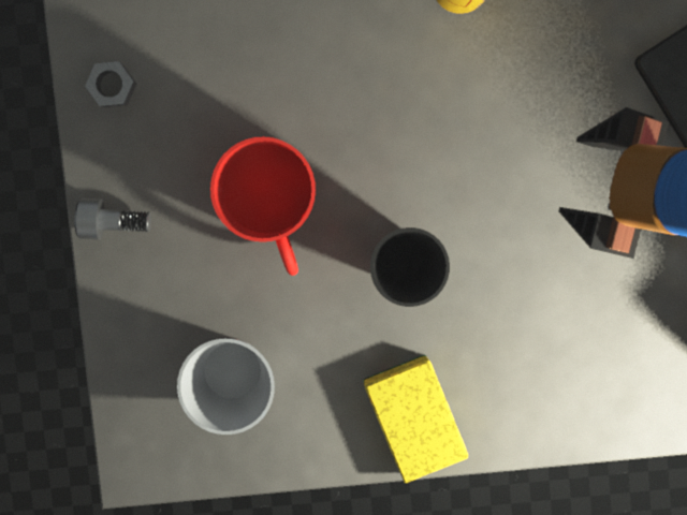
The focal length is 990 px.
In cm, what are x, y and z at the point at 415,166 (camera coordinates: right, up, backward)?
(6.8, 8.5, -93.9)

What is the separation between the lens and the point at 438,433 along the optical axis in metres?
0.93

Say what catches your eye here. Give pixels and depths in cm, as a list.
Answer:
- sponge (415, 418): 92.5 cm
- nut (97, 79): 90.6 cm
- bolt (106, 219): 90.5 cm
- cup (409, 266): 94.2 cm

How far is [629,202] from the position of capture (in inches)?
24.16

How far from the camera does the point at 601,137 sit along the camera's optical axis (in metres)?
0.66

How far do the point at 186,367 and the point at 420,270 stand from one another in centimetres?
23.6

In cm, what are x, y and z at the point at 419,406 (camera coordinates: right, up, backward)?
(7.0, -13.8, -92.4)

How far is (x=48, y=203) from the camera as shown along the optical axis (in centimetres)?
153.2

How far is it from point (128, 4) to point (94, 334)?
1.021ft

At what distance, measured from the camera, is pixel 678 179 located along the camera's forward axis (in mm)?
581

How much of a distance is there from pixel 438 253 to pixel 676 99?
27.3 centimetres

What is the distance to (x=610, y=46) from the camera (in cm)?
93.6

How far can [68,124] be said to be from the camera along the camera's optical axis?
0.93 meters

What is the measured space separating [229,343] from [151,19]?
1.024 feet

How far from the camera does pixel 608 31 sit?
93.5 centimetres
